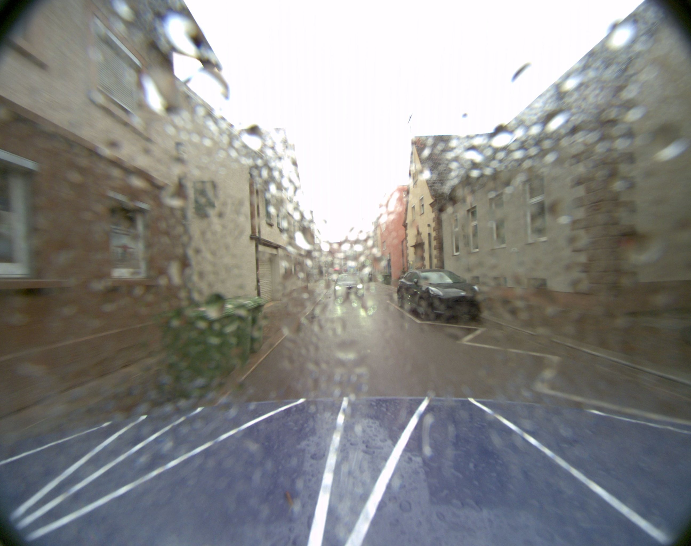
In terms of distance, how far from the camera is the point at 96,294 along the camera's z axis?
3636mm

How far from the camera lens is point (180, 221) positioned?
5273 millimetres

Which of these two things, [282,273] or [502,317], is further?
[282,273]

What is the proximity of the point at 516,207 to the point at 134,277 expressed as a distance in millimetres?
11744

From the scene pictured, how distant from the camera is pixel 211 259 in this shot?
10.1 m

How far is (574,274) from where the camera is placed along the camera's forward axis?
711cm

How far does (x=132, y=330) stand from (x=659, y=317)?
12.0m

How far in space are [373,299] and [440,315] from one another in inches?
267

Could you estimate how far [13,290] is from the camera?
9.49ft

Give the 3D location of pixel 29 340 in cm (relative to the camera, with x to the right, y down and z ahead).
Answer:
(-380, 78, 291)

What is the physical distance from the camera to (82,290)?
3.53 meters

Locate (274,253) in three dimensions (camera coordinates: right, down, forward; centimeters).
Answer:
(-393, -119, 1324)

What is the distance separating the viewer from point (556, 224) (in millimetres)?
7565

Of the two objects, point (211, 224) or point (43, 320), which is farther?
point (211, 224)

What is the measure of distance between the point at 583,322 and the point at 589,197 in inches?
136

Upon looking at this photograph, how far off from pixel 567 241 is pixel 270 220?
1193cm

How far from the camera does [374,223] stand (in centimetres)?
4931

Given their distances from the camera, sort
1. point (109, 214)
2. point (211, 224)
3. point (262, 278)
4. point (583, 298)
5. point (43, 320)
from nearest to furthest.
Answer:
1. point (43, 320)
2. point (109, 214)
3. point (583, 298)
4. point (211, 224)
5. point (262, 278)

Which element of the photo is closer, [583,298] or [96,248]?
[96,248]

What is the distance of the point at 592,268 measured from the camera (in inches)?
258

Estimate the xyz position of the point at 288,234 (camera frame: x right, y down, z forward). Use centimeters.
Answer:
(-400, -284, 1661)

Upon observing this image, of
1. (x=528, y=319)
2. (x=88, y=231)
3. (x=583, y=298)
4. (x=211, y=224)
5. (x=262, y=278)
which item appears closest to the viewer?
(x=88, y=231)

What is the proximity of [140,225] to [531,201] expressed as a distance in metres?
11.5
